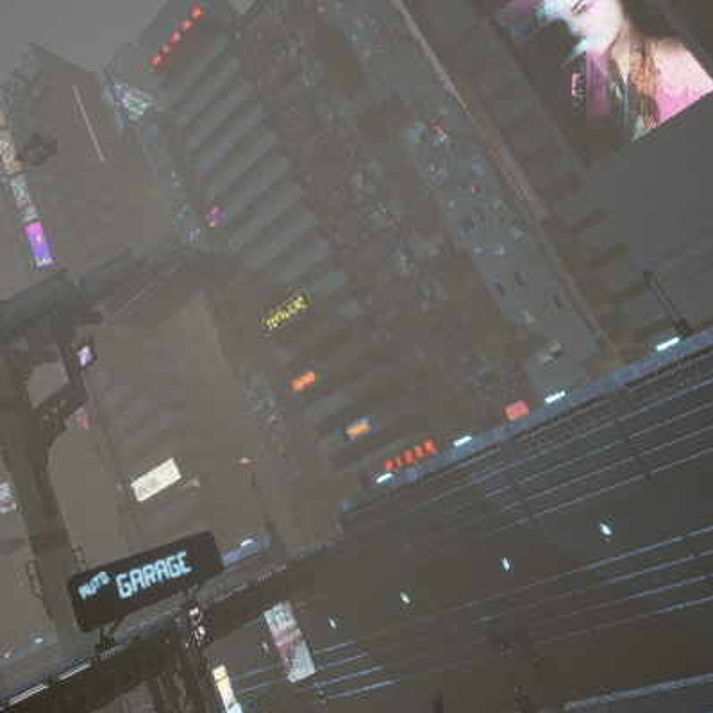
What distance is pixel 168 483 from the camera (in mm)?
58762

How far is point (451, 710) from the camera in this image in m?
33.2

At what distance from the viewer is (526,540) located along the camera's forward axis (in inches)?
1248

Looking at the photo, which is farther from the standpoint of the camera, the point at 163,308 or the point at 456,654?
the point at 163,308

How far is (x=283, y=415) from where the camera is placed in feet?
172

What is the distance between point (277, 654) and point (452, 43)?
4952cm

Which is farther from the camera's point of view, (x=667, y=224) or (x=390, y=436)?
(x=390, y=436)

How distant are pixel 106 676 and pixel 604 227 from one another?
41.6 metres

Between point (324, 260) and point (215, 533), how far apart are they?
1196 inches

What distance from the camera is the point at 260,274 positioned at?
172 feet

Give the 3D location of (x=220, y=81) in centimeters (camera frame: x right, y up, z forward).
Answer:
(-1332, 2643, 5470)

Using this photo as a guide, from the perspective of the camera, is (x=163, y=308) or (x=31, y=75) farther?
(x=31, y=75)

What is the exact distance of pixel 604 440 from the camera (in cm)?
3000

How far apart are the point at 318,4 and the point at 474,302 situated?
3360 cm

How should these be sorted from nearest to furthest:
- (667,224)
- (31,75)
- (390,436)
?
(667,224) → (390,436) → (31,75)

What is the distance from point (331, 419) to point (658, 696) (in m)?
28.4

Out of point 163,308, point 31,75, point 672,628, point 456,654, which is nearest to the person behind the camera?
point 672,628

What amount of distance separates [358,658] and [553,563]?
1382 cm

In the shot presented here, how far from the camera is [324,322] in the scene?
48.7 m

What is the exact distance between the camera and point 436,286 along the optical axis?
1870 inches

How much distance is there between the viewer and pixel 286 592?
3251cm

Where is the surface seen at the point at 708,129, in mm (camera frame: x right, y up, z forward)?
(21576, 14040, 38388)

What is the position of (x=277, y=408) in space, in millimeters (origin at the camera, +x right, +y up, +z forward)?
(-7511, -4847, 52392)
